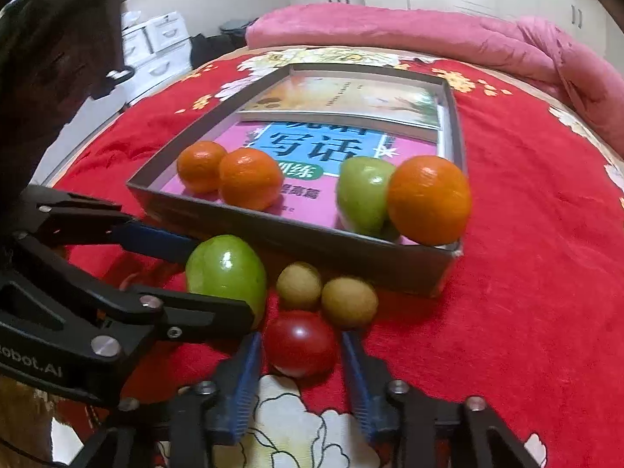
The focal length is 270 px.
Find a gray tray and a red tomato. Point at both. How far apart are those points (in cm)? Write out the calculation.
Gray tray: pixel (413, 268), depth ≈ 10.9 cm
Red tomato: pixel (300, 344), depth ≈ 10.2 cm
Gap in the image plane ≈ 5.7 cm
Depth gap = 10.9 - 10.2 = 0.7 cm
Total distance = sqrt(gap in the image plane^2 + depth gap^2) = sqrt(5.7^2 + 0.7^2) = 5.7 cm
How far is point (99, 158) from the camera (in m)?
0.281
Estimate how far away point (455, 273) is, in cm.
12.1
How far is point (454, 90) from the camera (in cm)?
25.4
